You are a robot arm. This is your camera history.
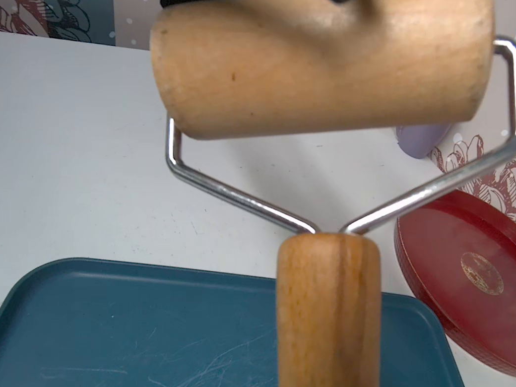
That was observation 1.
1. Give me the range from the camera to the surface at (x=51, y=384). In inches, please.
9.5
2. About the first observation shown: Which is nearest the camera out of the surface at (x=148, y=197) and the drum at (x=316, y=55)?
drum at (x=316, y=55)
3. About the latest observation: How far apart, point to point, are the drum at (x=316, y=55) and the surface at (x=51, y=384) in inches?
10.2
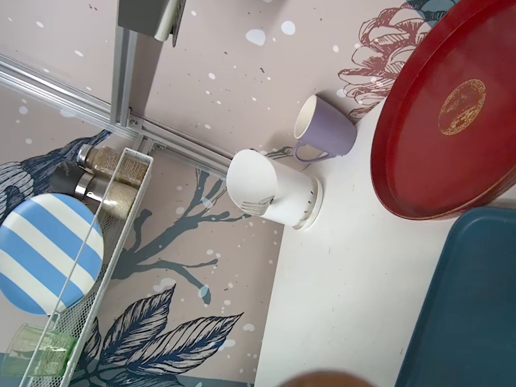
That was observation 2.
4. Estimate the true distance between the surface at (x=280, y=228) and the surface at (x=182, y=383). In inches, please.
16.3
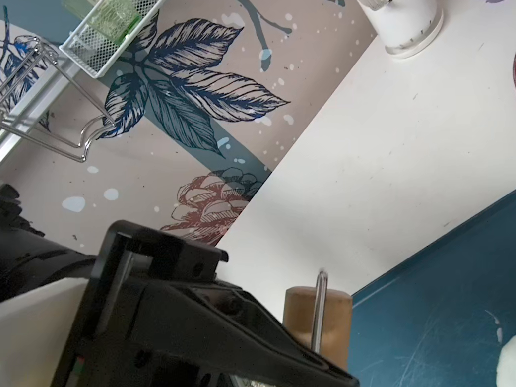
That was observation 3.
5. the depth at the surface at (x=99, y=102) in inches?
26.7
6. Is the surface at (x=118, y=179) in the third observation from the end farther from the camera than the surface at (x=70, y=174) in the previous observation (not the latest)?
Nope.
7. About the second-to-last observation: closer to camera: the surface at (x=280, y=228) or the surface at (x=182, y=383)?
surface at (x=182, y=383)
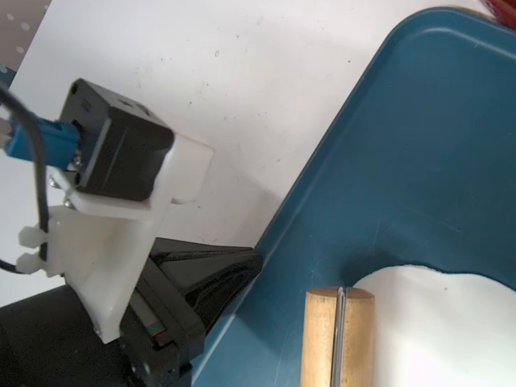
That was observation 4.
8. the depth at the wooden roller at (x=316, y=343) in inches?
6.3
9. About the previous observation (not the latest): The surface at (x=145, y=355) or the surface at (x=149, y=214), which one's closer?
surface at (x=145, y=355)
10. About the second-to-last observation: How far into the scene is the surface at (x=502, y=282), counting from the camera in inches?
10.8
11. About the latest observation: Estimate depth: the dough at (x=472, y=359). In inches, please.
6.2
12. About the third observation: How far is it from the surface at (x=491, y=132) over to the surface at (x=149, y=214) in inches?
25.3
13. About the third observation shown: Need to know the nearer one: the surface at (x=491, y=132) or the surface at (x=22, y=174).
surface at (x=491, y=132)
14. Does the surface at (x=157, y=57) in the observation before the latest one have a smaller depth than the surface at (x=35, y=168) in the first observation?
Nope.
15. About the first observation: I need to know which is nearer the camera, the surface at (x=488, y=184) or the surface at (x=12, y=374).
surface at (x=12, y=374)
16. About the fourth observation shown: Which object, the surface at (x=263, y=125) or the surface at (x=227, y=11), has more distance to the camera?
surface at (x=227, y=11)
